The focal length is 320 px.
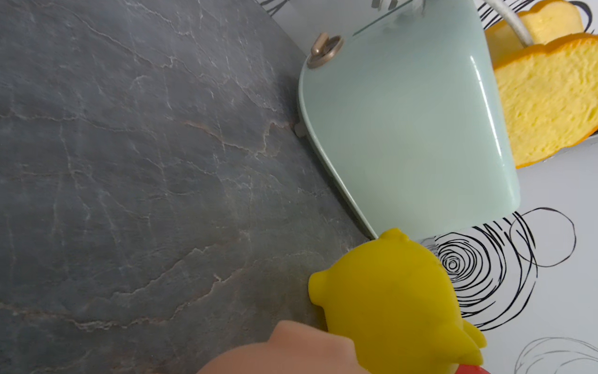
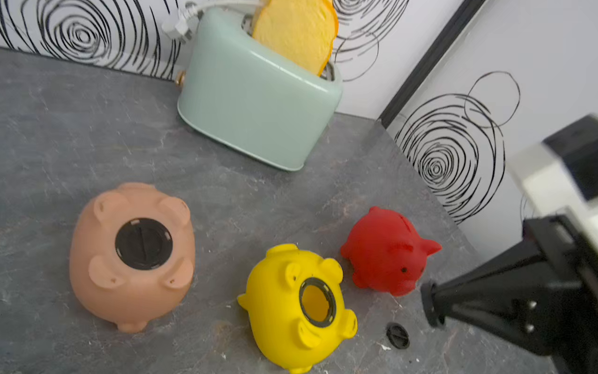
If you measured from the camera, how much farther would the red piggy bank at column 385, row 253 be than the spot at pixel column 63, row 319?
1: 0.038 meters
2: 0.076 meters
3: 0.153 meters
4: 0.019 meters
3: 0.153 meters
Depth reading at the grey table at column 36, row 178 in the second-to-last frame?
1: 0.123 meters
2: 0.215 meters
1: 0.123 meters
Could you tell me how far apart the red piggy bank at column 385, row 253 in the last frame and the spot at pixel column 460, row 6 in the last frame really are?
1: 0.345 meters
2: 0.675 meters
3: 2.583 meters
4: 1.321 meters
2: 0.675 meters
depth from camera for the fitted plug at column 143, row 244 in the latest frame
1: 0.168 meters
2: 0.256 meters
2: 0.256 meters
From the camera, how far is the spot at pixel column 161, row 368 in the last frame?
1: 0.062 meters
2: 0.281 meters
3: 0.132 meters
2: 0.281 meters
